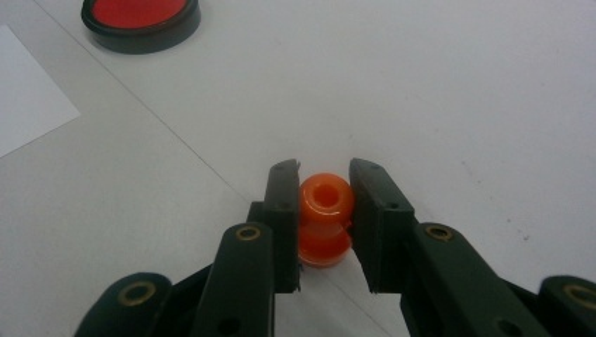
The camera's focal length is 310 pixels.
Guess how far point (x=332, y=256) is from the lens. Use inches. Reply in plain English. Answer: Depth: 3.8 inches.
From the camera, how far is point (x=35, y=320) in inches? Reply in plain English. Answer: It's roughly 4.3 inches from the lens.
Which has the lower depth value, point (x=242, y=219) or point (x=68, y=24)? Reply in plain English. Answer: Point (x=242, y=219) sits closer.
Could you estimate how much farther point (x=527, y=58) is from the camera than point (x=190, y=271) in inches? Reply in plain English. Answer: 3.0 inches behind.
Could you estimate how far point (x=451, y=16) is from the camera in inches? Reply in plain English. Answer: Somewhere near 8.5 inches.
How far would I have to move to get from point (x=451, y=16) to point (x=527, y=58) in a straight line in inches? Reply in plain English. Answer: About 2.3 inches apart.
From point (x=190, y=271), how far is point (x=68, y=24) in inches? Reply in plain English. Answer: About 7.3 inches, straight-line.
